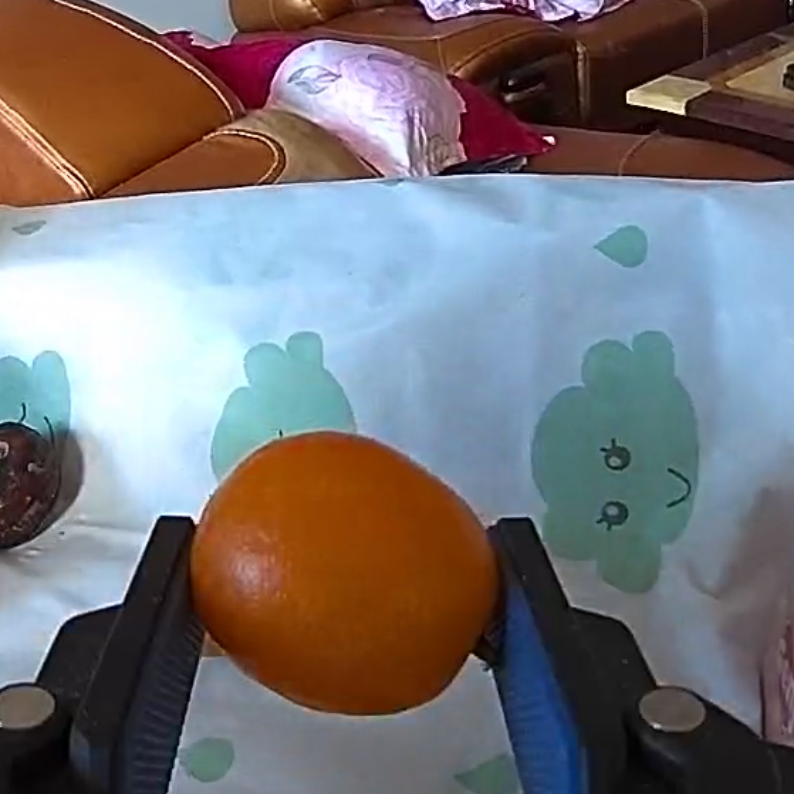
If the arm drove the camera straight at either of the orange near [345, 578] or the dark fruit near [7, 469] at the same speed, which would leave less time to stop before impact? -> the orange
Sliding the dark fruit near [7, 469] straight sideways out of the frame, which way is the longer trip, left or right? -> right
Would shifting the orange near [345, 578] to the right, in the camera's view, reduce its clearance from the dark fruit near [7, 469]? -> no
